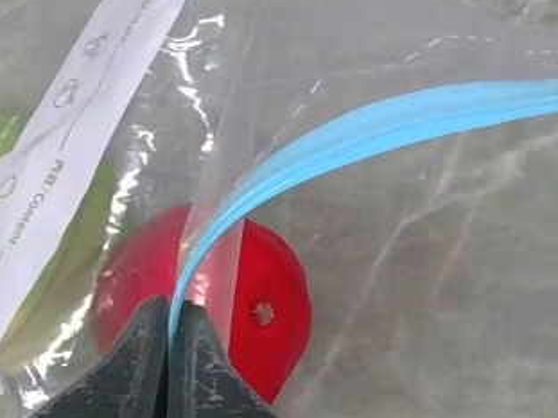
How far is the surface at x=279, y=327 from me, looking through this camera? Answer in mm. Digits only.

239

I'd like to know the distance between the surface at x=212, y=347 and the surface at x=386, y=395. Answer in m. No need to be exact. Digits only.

0.26

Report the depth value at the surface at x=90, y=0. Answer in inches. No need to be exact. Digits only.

14

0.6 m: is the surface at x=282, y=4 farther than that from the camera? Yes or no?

No

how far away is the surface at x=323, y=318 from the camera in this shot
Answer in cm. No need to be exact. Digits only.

36

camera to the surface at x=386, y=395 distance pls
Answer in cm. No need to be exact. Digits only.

36

